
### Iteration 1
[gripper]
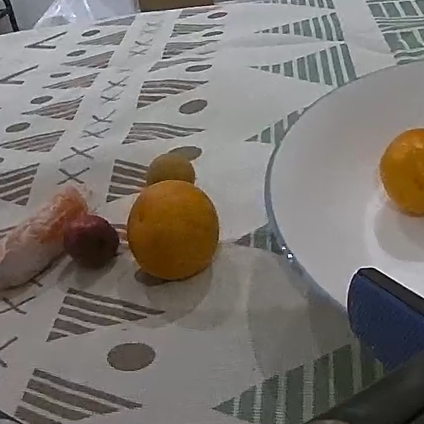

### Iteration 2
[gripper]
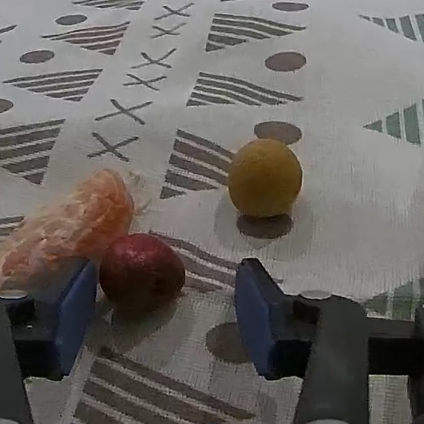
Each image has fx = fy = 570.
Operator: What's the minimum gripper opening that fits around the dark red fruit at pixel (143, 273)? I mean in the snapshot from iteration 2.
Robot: Approximately 2.4 centimetres.
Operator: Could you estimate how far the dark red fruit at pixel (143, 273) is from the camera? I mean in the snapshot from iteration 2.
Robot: Approximately 15.9 centimetres.
